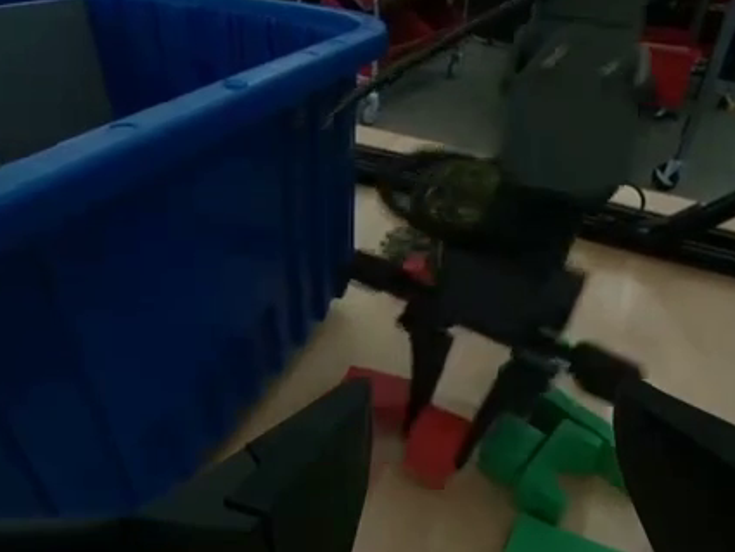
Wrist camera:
Q: Pushing it away from the image centre, which direction does the green block @ 511,442 go: right or left?
A: right
Q: In an upside-down mirrored copy of this picture, flipped only top to bottom, which half holds the green block @ 511,442: left or right?
A: right
